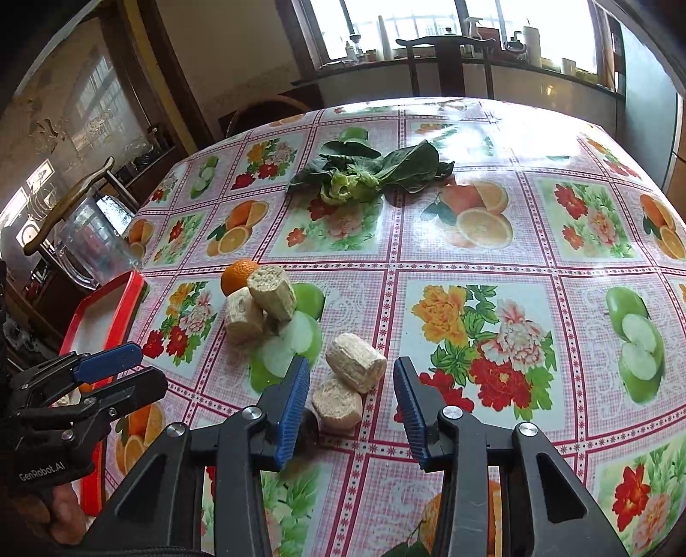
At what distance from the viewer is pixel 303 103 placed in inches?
49.49

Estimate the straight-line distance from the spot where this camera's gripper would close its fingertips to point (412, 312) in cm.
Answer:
5.7

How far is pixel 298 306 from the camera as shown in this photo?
0.623ft

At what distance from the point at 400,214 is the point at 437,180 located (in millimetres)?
59

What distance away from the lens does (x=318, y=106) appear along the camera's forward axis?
1.267 metres

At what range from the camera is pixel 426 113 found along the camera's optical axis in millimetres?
290

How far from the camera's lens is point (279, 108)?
51.12 inches

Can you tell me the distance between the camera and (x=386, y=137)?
0.287 metres

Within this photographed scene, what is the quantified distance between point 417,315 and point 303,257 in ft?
0.360

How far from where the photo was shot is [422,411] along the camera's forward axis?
0.264ft

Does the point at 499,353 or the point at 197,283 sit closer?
the point at 499,353

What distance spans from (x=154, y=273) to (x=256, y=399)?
0.268 metres

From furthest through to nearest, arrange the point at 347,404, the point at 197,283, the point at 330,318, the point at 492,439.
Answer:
the point at 197,283
the point at 330,318
the point at 347,404
the point at 492,439

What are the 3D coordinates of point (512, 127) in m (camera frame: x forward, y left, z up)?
(0.242, -0.210, 0.217)

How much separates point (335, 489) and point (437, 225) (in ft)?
0.655

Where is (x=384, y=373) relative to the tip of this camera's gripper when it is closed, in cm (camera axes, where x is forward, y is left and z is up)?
(1.5, -1.9, -0.8)

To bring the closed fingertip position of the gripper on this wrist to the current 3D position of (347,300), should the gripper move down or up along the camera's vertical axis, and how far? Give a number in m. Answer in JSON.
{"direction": "up", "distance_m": 0.032}

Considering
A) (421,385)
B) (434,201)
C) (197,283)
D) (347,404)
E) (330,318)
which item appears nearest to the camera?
(421,385)

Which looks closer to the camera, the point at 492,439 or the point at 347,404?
the point at 492,439

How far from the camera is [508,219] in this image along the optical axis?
0.186 m

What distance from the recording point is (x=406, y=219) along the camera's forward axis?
21.7cm

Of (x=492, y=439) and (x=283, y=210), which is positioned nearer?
(x=492, y=439)

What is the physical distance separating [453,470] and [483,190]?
231 mm

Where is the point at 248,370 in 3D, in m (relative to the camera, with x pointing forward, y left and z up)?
(0.165, 0.069, -0.052)

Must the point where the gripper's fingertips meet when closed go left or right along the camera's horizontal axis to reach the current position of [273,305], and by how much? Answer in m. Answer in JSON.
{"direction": "left", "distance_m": 0.051}

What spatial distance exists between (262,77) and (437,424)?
1.835m

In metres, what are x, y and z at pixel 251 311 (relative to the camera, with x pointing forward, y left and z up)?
(0.168, 0.066, -0.011)
